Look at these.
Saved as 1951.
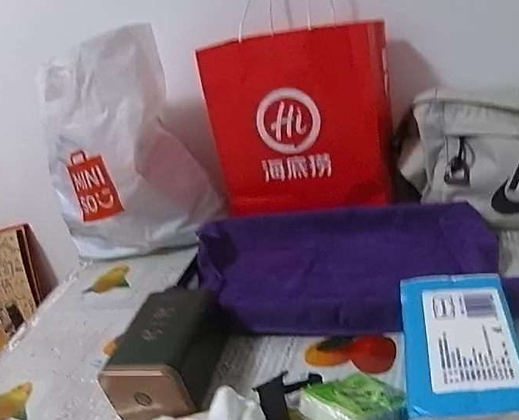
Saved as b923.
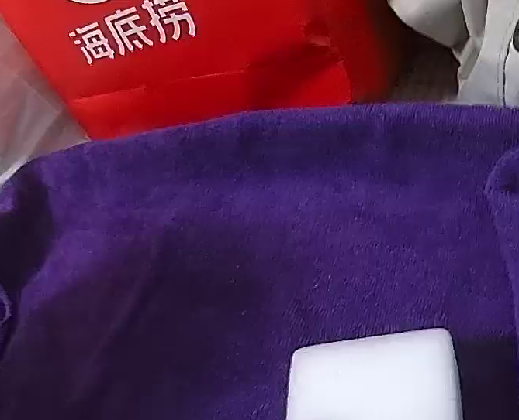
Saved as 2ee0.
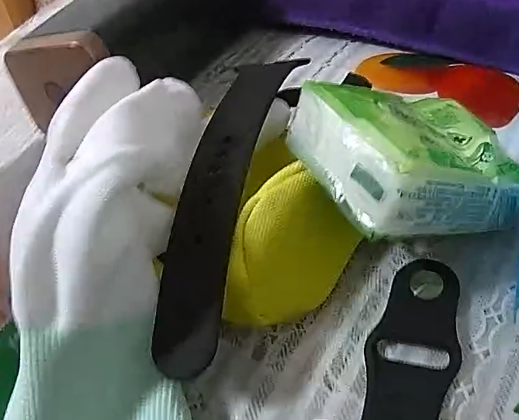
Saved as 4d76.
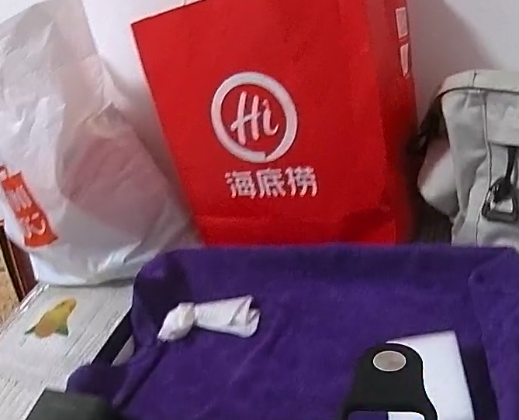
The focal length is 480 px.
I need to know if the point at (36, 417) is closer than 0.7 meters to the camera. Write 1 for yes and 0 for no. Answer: 1
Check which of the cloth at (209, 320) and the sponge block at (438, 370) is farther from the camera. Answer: The cloth.
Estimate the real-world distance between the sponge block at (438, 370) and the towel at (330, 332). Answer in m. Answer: 0.119 meters.
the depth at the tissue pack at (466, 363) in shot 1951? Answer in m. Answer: 0.290 meters.
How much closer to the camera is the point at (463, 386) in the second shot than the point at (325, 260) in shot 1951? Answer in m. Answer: 0.429 meters.
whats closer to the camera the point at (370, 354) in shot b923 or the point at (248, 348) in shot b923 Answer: The point at (370, 354) in shot b923.
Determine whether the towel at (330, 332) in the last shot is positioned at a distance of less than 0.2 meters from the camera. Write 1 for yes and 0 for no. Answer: 0
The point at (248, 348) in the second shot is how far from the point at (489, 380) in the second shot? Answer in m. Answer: 0.093 meters.
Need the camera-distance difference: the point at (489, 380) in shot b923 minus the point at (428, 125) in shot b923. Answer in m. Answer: -0.052 meters.
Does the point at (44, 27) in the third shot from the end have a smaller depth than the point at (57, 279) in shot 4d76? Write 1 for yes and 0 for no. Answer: 1
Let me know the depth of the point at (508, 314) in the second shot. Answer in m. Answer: 0.147 meters.
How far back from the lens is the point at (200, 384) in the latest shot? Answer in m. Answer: 0.360 meters.
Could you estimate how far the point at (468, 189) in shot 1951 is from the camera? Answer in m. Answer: 0.555 meters.
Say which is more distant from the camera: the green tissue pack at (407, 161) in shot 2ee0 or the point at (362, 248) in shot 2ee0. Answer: The point at (362, 248) in shot 2ee0.
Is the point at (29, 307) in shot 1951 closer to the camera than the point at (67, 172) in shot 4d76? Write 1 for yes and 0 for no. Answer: 0
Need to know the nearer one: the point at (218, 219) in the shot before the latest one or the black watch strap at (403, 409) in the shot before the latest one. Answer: The black watch strap at (403, 409) in the shot before the latest one.
